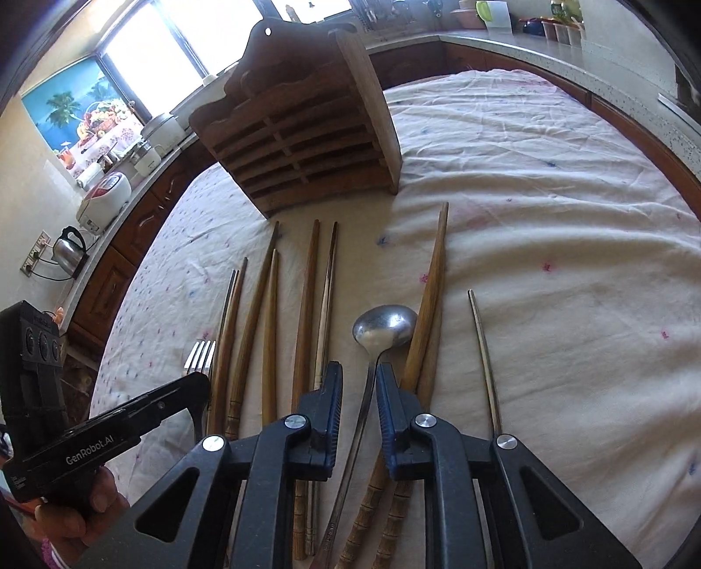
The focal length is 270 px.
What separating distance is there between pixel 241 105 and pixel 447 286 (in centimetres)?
19.3

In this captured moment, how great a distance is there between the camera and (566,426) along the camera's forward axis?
0.083 meters

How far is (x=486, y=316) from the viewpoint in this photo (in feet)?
0.416

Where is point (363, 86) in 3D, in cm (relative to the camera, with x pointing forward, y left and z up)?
(14.0, -0.5, 14.4)

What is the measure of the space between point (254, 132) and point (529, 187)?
21.3 centimetres

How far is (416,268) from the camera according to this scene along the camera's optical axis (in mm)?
158

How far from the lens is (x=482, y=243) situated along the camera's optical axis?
0.490 feet

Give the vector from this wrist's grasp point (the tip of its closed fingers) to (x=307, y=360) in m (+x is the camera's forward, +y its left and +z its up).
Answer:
(0.022, 0.029, 0.002)

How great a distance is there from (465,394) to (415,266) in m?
0.081

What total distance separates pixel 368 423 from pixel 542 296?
11.1 cm

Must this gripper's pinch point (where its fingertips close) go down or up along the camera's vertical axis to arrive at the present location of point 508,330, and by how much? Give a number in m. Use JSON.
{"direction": "up", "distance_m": 0.022}

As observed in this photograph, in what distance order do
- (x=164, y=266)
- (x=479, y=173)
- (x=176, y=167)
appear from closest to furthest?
(x=479, y=173)
(x=164, y=266)
(x=176, y=167)

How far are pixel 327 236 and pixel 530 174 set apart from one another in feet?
0.560

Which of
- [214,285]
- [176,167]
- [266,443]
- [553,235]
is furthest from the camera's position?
[176,167]

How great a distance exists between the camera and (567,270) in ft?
0.388

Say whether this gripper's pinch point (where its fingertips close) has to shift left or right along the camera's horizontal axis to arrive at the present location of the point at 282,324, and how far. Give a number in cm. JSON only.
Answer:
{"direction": "left", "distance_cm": 4.9}

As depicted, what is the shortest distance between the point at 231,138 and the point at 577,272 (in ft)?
0.867

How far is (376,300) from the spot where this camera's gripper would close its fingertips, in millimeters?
47

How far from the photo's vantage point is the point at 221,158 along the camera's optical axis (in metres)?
0.195

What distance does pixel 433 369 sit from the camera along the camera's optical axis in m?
0.122

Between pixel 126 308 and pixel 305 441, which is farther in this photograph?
pixel 126 308

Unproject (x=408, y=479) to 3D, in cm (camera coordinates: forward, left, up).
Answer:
(6.8, -1.6, -5.4)

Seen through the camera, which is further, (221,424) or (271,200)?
(271,200)

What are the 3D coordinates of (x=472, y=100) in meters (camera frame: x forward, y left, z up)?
(0.264, -0.156, 0.269)

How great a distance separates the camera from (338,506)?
101 millimetres

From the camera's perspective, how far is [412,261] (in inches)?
6.38

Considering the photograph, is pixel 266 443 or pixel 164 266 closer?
pixel 266 443
